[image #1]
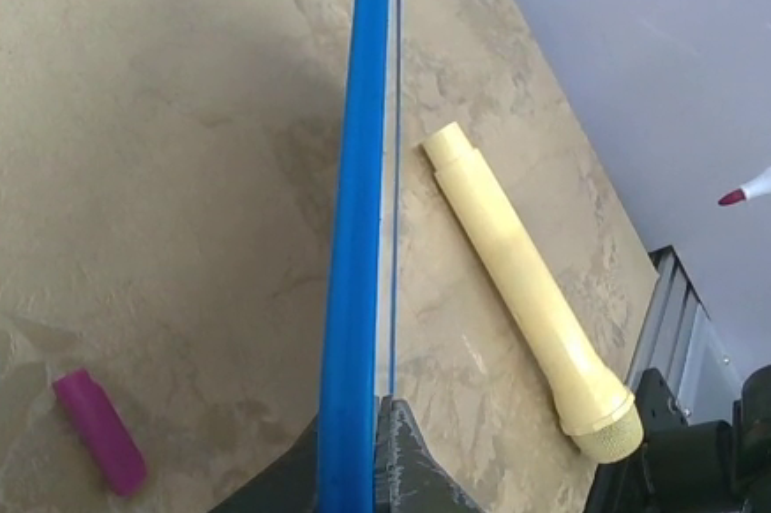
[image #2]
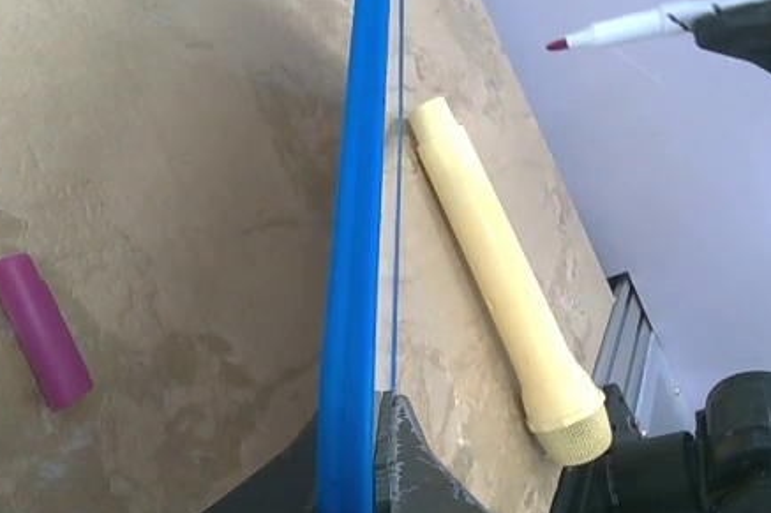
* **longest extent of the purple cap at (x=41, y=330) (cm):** 4.2
